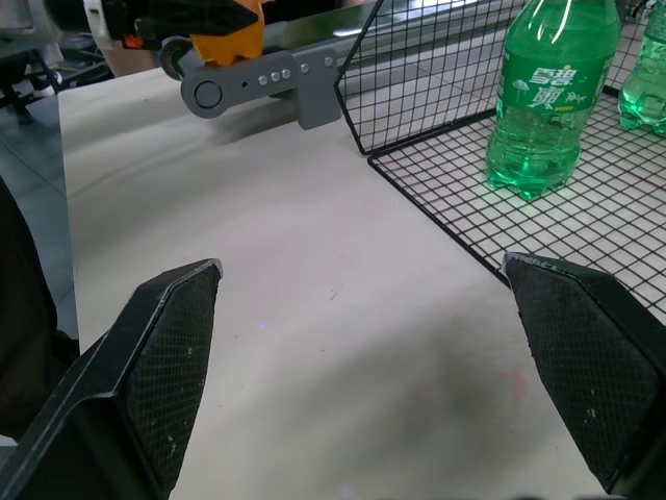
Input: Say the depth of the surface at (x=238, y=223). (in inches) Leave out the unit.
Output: 11.6
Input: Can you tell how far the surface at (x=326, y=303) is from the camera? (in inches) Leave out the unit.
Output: 9.3
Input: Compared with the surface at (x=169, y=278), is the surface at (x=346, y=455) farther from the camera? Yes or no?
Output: Yes
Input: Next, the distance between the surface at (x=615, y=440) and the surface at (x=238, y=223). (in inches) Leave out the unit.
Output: 10.2
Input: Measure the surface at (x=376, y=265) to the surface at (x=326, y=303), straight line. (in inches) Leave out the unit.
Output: 1.7
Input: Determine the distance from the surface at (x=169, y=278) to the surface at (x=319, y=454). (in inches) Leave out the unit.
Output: 5.0
